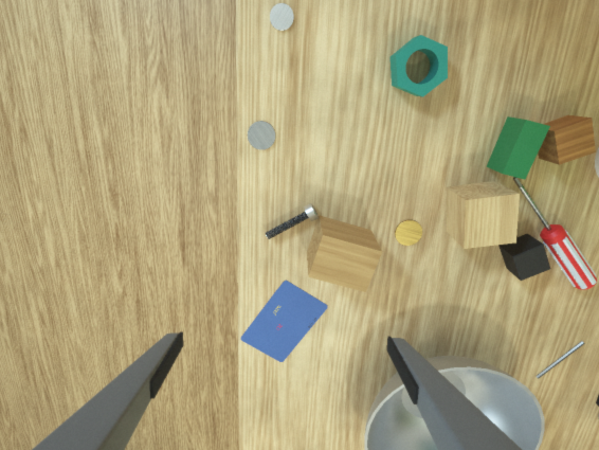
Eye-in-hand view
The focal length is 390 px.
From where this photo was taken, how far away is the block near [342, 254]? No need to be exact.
about 13 in

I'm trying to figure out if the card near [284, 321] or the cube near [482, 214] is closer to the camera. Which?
the cube

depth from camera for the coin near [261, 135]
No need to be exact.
about 13 in

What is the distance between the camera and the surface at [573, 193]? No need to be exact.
about 14 in

